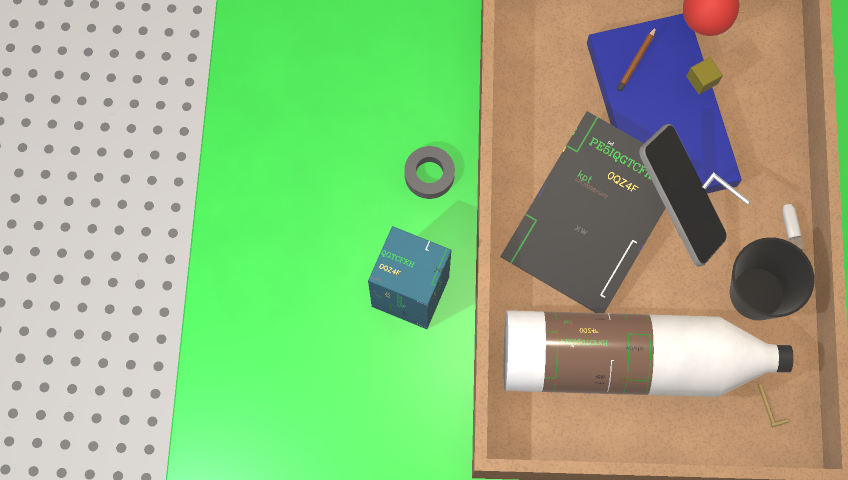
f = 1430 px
[request] What distance is the phone seen at <683, 194> from the camera at, in feet?
[reply] approx. 5.2 feet
[request] Pick the farther one: the hex key seen at <726, 186> or the surface at <136, 411>.
[reply] the surface at <136, 411>
[request] The cup seen at <771, 279> is how far from the camera, in feet?
[reply] approx. 5.4 feet
[request] Say the depth of the surface at <681, 349>. Use feet.
[reply] approx. 5.0 feet
[request] Report the depth difference of the surface at <171, 214> with respect to the surface at <814, 264>. Use feet.
[reply] approx. 2.4 feet
[request] Range to the surface at <509, 31>, in feet?
[reply] approx. 5.6 feet
[request] Range to the surface at <543, 235>, in feet?
[reply] approx. 5.3 feet
